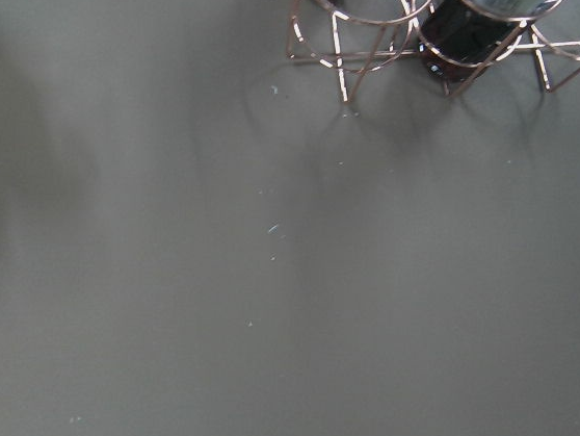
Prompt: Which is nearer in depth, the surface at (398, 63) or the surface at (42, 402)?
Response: surface at (42, 402)

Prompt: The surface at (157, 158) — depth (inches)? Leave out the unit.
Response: 14.7

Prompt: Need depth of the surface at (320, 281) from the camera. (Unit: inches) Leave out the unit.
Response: 14.3

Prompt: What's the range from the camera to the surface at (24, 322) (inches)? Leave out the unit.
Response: 13.6

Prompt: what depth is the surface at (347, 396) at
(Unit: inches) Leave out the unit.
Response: 13.7

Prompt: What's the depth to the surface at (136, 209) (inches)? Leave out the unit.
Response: 14.4

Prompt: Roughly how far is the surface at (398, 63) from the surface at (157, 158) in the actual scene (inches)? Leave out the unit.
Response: 8.4

